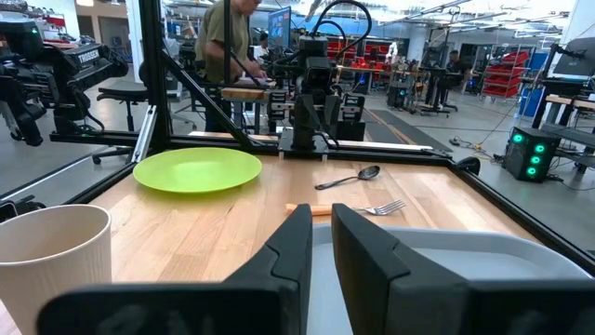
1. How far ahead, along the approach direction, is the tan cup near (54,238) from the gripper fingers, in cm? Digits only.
11.9
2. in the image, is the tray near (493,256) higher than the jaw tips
no
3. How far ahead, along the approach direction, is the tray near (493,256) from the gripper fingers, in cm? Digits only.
24.2
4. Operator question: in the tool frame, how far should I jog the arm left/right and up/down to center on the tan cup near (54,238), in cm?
left: 21.6 / down: 9.1
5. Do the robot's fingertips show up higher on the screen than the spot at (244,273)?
yes
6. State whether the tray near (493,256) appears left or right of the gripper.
right
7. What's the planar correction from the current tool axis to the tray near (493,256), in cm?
right: 25.7 / down: 20.2
